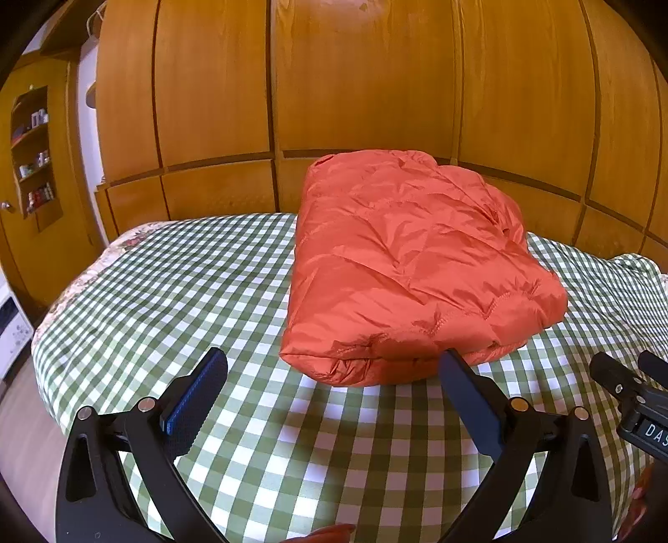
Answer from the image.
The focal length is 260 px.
**Question:** From the spot at (150, 344), how far is the spot at (254, 293)?
A) 15.3 centimeters
B) 10.2 centimeters
**Answer:** A

**Question:** Can you tell how far the spot at (254, 293) is from the camera?
A) 72.4 centimeters
B) 32.8 centimeters
C) 107.6 centimeters
D) 48.7 centimeters
**Answer:** B

**Question:** The spot at (510, 219) — depth?
A) 48.3 centimeters
B) 24.0 centimeters
**Answer:** B

**Question:** Order the spot at (123, 374) and the spot at (508, 450) by distance to the camera: which is closest?
A) the spot at (508, 450)
B) the spot at (123, 374)
**Answer:** A

